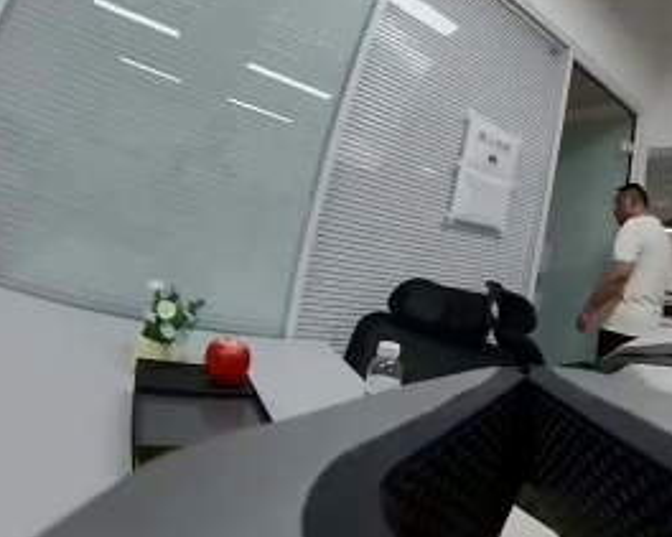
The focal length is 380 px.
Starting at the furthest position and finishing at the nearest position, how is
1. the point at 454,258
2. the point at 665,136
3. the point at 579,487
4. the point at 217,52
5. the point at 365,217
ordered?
the point at 665,136 > the point at 454,258 > the point at 365,217 > the point at 217,52 > the point at 579,487

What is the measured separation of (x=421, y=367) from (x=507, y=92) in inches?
49.96

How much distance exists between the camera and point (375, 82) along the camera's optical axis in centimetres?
133.6

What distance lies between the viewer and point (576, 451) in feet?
0.26

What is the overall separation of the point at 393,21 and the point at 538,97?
850mm

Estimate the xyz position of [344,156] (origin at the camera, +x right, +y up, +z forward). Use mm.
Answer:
(16, 381, 1352)

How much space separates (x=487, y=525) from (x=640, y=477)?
5.0 centimetres

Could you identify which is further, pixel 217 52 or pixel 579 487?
pixel 217 52

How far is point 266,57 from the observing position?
1212 millimetres

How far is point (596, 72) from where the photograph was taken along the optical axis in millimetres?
1654

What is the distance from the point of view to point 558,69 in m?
1.60

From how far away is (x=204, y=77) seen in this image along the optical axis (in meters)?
1.18

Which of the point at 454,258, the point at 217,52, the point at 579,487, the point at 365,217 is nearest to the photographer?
the point at 579,487

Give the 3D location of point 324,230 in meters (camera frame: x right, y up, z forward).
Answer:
(-0.040, 0.127, 1.378)

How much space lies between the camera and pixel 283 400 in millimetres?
906

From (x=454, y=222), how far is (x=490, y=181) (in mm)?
254

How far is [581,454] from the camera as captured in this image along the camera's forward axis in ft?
0.25

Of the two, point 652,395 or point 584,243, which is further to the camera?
point 584,243

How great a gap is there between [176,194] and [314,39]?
663 mm

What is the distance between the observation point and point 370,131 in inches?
53.70

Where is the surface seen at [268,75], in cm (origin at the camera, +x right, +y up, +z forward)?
(-25.5, 59.9, 122.8)

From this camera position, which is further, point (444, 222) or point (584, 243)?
point (584, 243)

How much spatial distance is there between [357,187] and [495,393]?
1330 millimetres
